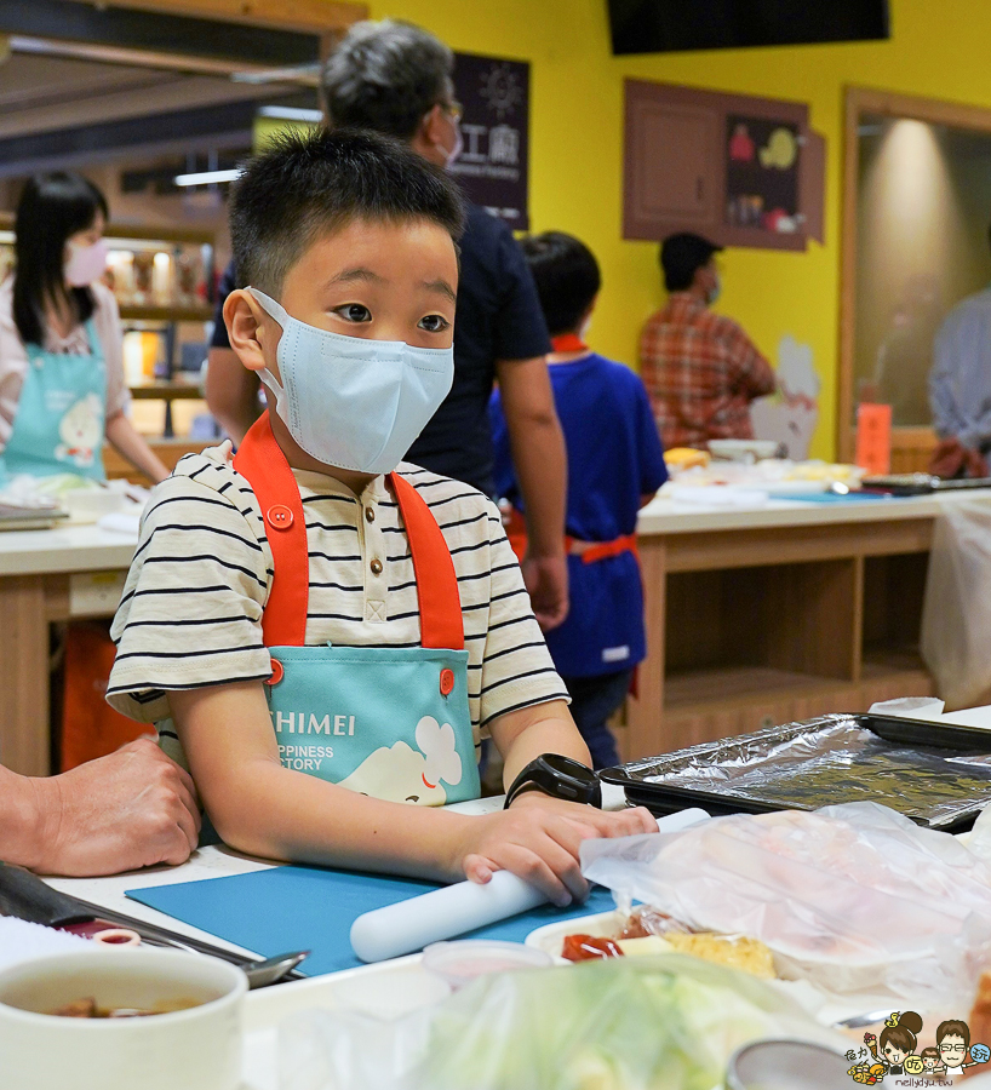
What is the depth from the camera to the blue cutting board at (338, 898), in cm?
92.2
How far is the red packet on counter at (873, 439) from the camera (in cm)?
444.9
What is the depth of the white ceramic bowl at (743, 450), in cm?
435.2
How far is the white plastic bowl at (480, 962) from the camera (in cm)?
65.9
